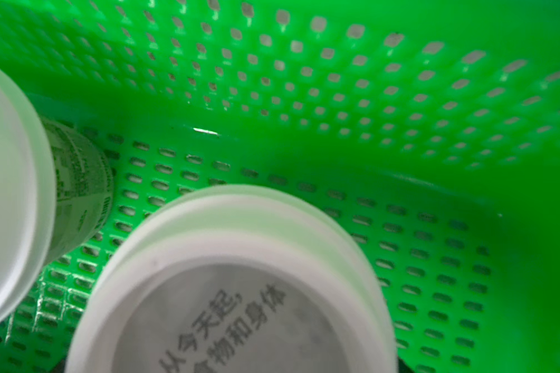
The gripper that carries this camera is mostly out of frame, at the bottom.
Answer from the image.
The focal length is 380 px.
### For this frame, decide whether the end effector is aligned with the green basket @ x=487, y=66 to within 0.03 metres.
No

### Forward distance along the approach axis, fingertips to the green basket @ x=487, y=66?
0.9 centimetres more.

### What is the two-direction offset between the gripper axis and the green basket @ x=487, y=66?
Move 4.8 centimetres right and 7.0 centimetres up.

